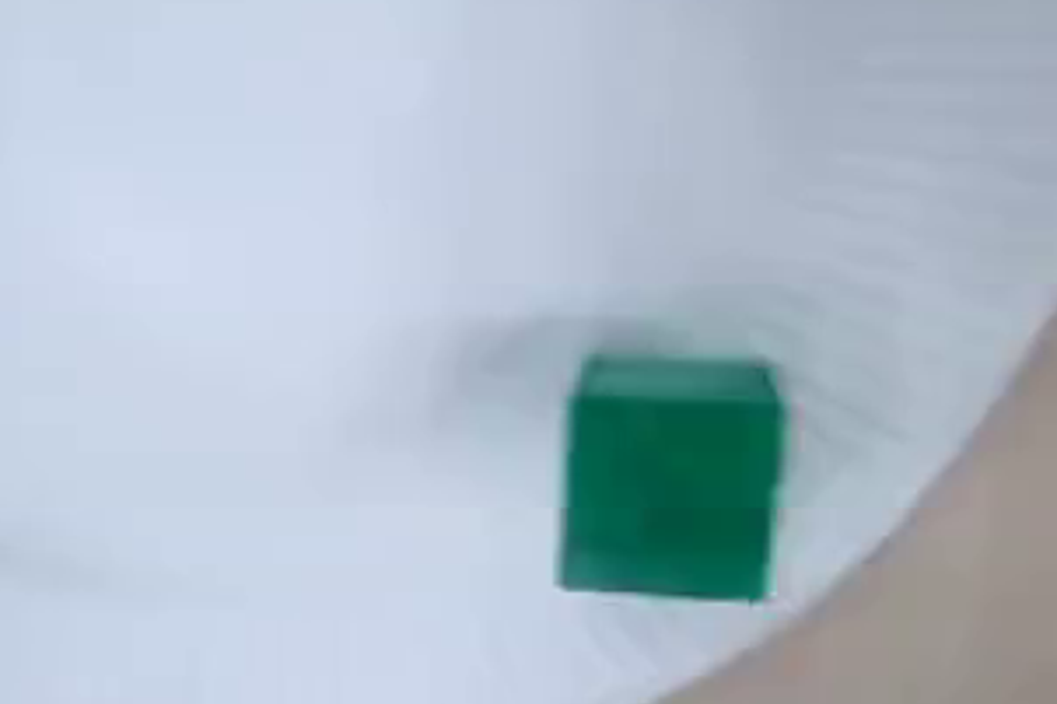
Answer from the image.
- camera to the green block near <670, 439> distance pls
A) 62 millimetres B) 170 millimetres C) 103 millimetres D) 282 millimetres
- B) 170 millimetres
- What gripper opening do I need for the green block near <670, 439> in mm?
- 19 millimetres
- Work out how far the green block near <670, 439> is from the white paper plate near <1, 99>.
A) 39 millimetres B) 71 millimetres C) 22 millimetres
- B) 71 millimetres
